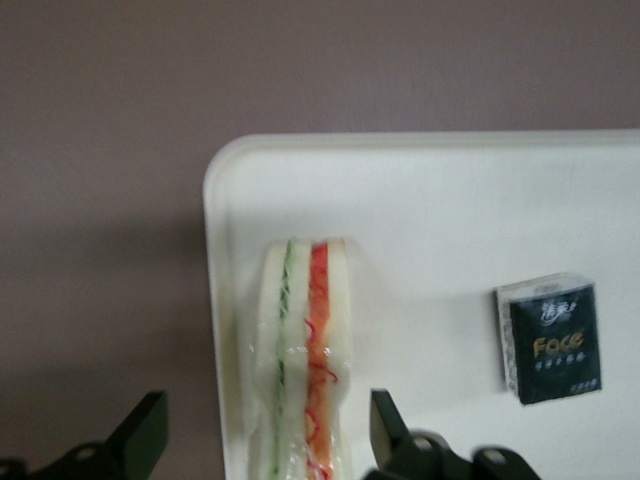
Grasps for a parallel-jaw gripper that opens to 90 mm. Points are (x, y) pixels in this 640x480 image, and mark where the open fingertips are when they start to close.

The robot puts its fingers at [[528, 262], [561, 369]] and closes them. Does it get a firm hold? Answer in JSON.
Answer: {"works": false, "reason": "finger_hits_object"}

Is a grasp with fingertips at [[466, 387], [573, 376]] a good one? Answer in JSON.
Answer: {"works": false, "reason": "finger_hits_object"}

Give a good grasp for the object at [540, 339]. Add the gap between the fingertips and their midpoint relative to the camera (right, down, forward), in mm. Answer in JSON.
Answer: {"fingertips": [[488, 347], [602, 328]], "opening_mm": 80, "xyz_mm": [152, 63, 263]}

